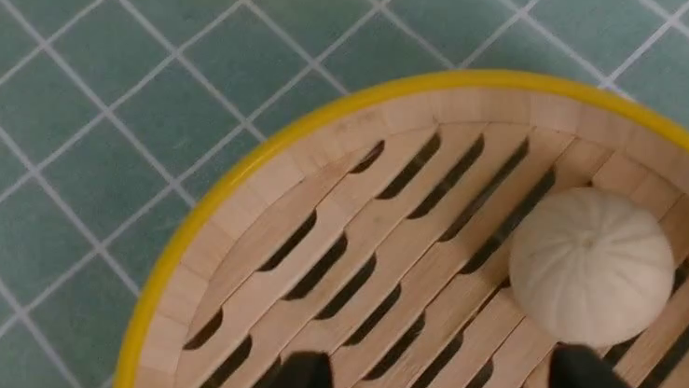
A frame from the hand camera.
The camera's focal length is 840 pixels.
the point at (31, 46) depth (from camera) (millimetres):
404
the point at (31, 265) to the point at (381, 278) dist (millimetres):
154
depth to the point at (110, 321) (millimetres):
349
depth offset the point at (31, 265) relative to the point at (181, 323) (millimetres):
69
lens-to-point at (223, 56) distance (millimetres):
384
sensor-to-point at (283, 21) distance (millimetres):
384
